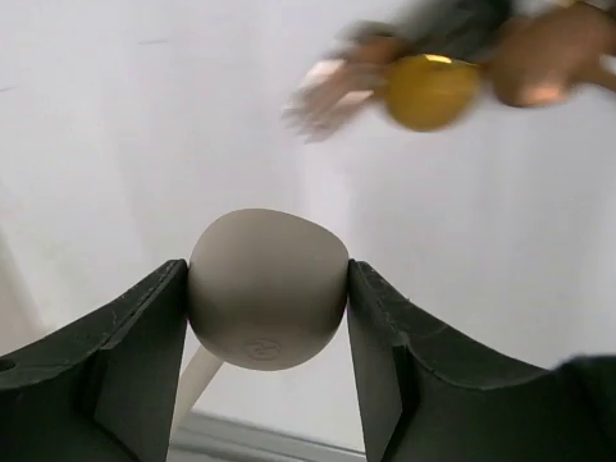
**Question:** Is the pale cream spoon at (267,298) nearer the camera than pixel (359,87) is?
**Answer:** yes

**Question:** Give the depth of pixel (406,392) relative to the camera. No need to be exact.
**Answer:** roughly 8 cm

**Question:** How far away does pixel (456,451) sit from the point where this was shot? No need to be exact.
**Answer:** roughly 6 cm

**Question:** Find the distance between pixel (450,23) and the camera. No need to be exact.
**Answer:** roughly 20 cm

**Question:** What's farther from the viewpoint: pixel (395,402) or pixel (36,219)?
**Answer:** pixel (36,219)

**Question:** depth of pixel (466,81)
No need to be exact.
**Answer:** roughly 22 cm

**Question:** Pixel (36,219) and the pale cream spoon at (267,298): distance? No need to be exact.
**Answer:** roughly 30 cm

